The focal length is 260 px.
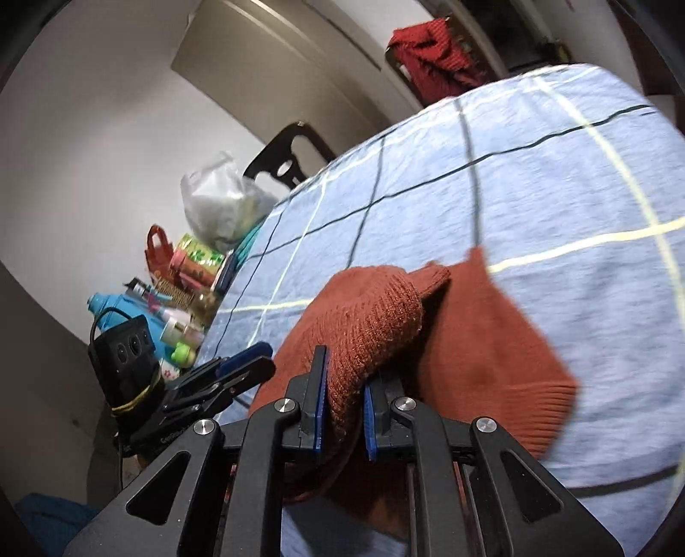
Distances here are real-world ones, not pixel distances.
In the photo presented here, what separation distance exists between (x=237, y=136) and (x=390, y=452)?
1473mm

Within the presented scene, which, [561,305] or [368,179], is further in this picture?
[368,179]

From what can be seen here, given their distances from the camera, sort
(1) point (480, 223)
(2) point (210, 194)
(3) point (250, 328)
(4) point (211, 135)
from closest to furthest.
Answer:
(1) point (480, 223), (3) point (250, 328), (2) point (210, 194), (4) point (211, 135)

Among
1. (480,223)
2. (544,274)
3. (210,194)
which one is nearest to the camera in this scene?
(544,274)

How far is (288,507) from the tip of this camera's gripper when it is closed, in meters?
0.14

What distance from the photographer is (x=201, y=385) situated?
0.22 m

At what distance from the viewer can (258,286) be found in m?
0.51

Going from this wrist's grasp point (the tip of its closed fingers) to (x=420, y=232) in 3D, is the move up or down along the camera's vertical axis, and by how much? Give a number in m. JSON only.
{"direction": "up", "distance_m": 0.095}

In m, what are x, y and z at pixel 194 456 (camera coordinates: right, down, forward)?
(-0.040, 0.046, 0.053)

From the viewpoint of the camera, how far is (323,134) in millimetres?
1102

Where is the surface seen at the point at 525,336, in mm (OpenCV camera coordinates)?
(107, 28, 124)

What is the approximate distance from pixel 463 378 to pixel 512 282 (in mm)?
82

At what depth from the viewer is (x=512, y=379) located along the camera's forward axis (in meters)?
0.11

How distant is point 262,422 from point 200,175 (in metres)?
1.00

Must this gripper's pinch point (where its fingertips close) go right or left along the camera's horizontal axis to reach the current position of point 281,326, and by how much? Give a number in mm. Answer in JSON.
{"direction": "left", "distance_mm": 82}

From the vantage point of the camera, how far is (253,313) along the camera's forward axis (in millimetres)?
450

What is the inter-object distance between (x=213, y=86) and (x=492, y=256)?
1.50 m

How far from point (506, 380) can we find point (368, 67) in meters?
1.43

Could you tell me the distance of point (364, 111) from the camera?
94.4 centimetres

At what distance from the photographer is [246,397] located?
31.7cm

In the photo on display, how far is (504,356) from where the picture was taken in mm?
123

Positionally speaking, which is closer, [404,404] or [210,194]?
[404,404]

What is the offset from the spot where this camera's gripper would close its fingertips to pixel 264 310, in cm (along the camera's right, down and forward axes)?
(-12.6, 0.0, 29.4)

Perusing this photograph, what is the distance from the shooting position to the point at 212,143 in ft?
3.42

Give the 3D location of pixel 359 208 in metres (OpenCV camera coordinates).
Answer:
(0.030, -0.121, 0.390)

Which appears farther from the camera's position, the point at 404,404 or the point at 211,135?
the point at 211,135

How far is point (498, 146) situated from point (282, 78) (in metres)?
1.10
